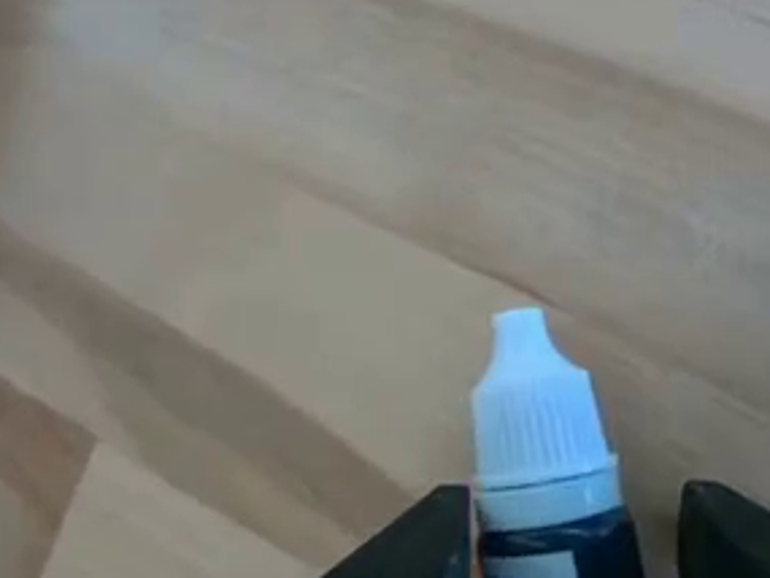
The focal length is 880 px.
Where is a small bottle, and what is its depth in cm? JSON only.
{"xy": [560, 560], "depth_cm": 9.9}
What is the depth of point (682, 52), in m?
0.11
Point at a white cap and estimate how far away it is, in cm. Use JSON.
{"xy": [536, 411], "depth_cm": 10.1}
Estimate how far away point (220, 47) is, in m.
0.12
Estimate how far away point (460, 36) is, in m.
0.12
